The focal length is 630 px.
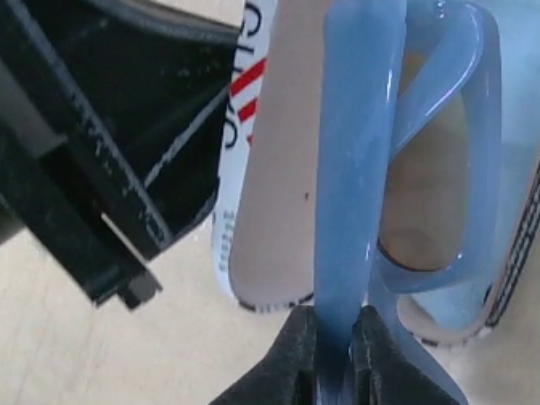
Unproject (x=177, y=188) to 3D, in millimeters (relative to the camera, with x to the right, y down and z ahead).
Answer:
(-25, -4, 182)

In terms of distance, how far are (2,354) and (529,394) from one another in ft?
1.045

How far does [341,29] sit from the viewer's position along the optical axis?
12.6 centimetres

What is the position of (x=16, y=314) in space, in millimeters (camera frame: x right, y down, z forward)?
(-147, 66, 383)

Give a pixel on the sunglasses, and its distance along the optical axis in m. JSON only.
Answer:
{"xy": [364, 132], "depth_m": 0.124}

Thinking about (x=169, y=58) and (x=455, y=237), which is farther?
(x=169, y=58)

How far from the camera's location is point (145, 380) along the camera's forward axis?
12.50 inches

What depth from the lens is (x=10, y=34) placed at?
0.410 feet

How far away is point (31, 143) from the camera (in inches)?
5.42

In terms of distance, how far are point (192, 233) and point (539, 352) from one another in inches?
6.27

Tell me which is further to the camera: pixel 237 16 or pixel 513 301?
pixel 237 16

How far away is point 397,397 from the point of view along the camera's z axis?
8.7 centimetres

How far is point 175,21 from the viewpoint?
0.169m

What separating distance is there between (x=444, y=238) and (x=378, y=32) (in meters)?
0.048

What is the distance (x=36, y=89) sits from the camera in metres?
0.133

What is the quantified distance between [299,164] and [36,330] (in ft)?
0.811

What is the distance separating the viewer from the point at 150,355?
1.031 feet

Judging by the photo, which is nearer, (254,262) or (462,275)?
(462,275)

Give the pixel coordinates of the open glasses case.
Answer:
[277, 180]
